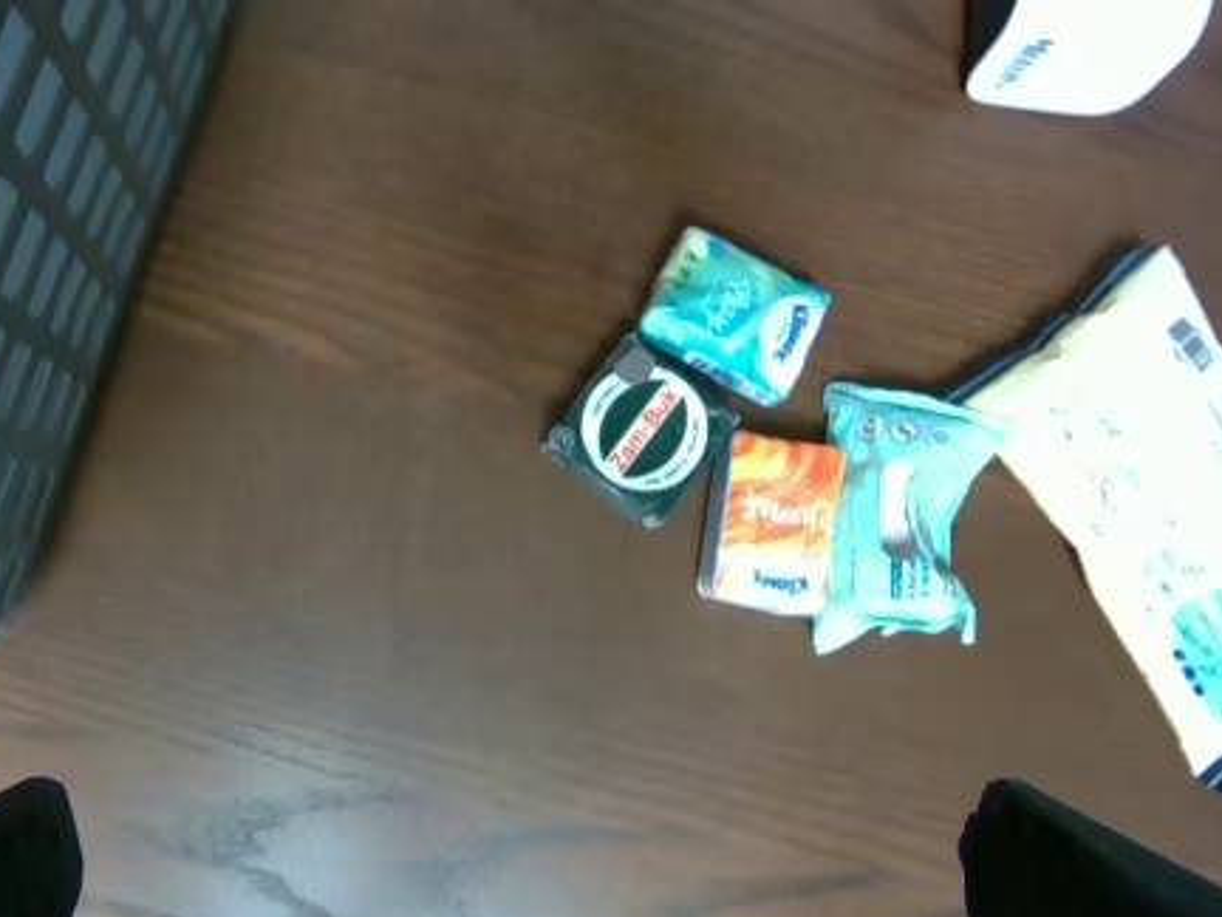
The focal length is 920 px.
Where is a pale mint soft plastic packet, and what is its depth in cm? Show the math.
Position in the image: (917, 442)
Edge pixels: (903, 631), (914, 393)
Apparent span = sqrt((914 - 903)^2 + (631 - 393)^2) = 238 px
Physical span: about 10.6 cm
Depth = focal length * physical span / apparent span = 920 * 10.6 / 238 = 41.0 cm
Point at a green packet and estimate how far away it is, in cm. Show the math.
Position in the image: (640, 434)
Edge pixels: (595, 492), (687, 377)
Apparent span = sqrt((687 - 595)^2 + (492 - 377)^2) = 147 px
Physical span: about 6.5 cm
Depth = focal length * physical span / apparent span = 920 * 6.5 / 147 = 40.7 cm
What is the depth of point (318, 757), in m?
0.41
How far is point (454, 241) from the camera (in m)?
0.43
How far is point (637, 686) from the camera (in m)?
0.42
